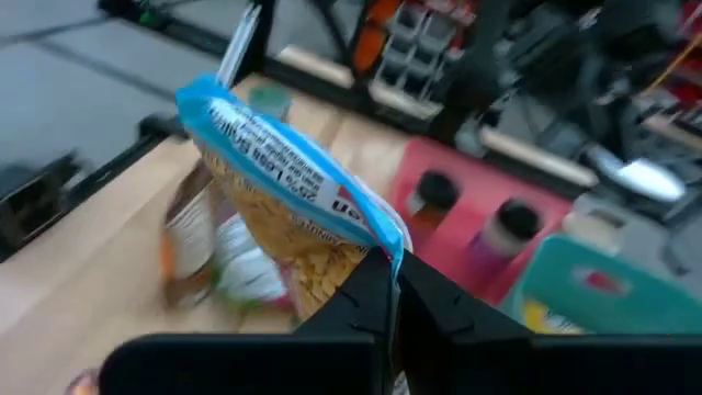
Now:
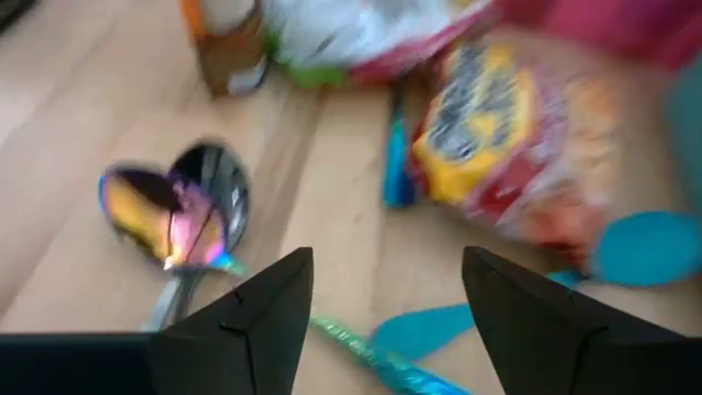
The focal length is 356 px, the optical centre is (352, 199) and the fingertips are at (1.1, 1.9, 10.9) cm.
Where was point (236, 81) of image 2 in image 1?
[185, 299]
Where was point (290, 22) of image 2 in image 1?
[229, 264]
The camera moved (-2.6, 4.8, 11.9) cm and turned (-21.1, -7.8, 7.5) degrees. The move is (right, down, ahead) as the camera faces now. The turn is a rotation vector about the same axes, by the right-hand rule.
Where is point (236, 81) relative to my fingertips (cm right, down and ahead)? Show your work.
Same point in image 1: (185, 299)
Lens distortion: small
Corrected for the turn = (185, 299) rotated by (21.1, 7.8, -7.5) degrees = (251, 180)
Disparity in y = 180 - 81 = 99 px
Pixels from centre = 180 - 199 = -19 px
Depth = (focal length · move down - pixels from centre · move ahead) / disparity = (356 · 4.8 - (-19) · 11.9) / 99 = (1708.8 - (-226.1)) / 99 = 1934.9 / 99 = 19.5 cm
Right of the camera = (x - centre x) · depth / focal length = (236 - 352) · 19.5 / 356 = -6.4 cm
Down from the camera = (y - centre y) · depth / focal length = (81 - 199) · 19.5 / 356 = -6.5 cm
From the fingertips = (right, down, depth) - fingertips = (-6.4, -6.5, 19.5) - (1.1, 1.9, 10.9) = (-7.5, -8.4, 8.6) cm
Between the fingers? no
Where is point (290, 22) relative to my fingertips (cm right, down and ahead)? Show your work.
Same point in image 1: (229, 264)
Lens distortion: small
Corrected for the turn = (229, 264) rotated by (21.1, 7.8, -7.5) degrees = (283, 144)
Disparity in y = 144 - 22 = 122 px
Pixels from centre = 144 - 199 = -55 px
Depth = (focal length · move down - pixels from centre · move ahead) / disparity = (356 · 4.8 - (-55) · 11.9) / 122 = (1708.8 - (-654.5)) / 122 = 2363.3 / 122 = 19.4 cm
Right of the camera = (x - centre x) · depth / focal length = (290 - 352) · 19.4 / 356 = -3.4 cm
Down from the camera = (y - centre y) · depth / focal length = (22 - 199) · 19.4 / 356 = -9.6 cm
From the fingertips = (right, down, depth) - fingertips = (-3.4, -9.6, 19.4) - (1.1, 1.9, 10.9) = (-4.5, -11.5, 8.5) cm
Between the fingers? no
